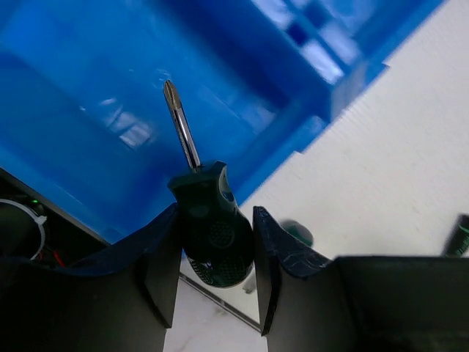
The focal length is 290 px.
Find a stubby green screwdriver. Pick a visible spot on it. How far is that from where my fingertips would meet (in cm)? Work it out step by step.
Where the fingertips would meet: at (218, 211), depth ≈ 14.9 cm
Stubby green screwdriver: at (217, 232), depth ≈ 12.9 cm
Forward = object depth - fingertip depth = 12.9 - 14.9 = -2.0 cm
Right of the fingertips ≈ 0.0 cm
Down from the fingertips ≈ 0.7 cm
Total distance = sqrt(forward^2 + right^2 + down^2) = sqrt((-2.0)^2 + 0.0^2 + 0.7^2) = 2.1 cm
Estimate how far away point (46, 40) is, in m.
0.220
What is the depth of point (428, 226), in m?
0.302
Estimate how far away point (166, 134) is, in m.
0.249
